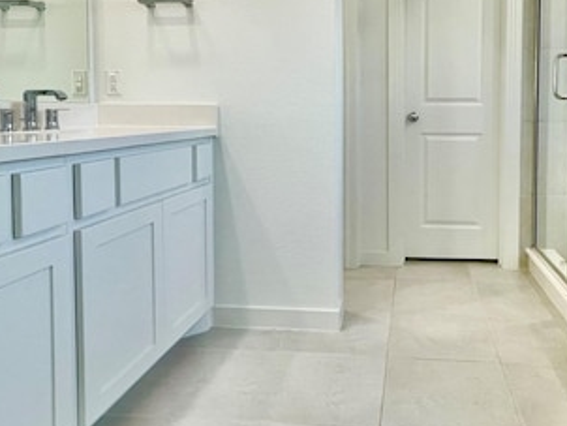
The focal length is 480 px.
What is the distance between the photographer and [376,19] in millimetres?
2667

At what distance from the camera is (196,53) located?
2.06 m

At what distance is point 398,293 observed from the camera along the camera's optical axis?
8.31 feet

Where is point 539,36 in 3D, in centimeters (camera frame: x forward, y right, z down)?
(244, 150, -103)

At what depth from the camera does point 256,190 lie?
6.92 ft

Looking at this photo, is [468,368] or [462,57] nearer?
[468,368]

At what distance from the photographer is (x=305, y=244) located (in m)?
2.11

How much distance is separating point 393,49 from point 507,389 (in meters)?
1.90

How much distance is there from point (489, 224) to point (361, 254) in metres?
0.82

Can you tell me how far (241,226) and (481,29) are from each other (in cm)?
182

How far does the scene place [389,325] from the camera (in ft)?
7.11

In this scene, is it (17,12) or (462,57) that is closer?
(17,12)

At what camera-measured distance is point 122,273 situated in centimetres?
154

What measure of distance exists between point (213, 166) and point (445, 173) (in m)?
1.48

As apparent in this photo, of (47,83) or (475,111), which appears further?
(475,111)

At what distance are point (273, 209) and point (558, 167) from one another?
62.0 inches

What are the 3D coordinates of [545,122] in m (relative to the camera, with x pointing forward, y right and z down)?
(2.48, 1.52, -0.52)

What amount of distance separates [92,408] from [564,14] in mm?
2558

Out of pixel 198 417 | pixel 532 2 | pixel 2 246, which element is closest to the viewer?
pixel 2 246

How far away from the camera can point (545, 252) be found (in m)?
2.53

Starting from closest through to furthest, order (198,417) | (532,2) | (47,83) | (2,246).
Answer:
(2,246), (198,417), (47,83), (532,2)

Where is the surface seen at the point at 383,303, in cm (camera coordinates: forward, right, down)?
(242, 52, 43)

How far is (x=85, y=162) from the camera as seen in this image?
132cm
